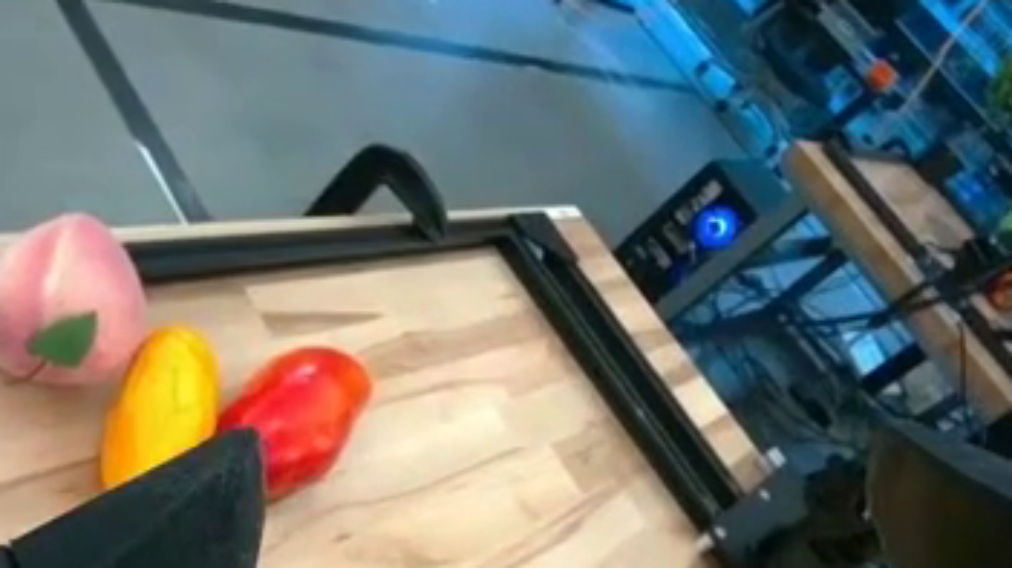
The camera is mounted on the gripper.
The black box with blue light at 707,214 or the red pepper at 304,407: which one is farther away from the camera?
The more distant is the black box with blue light.
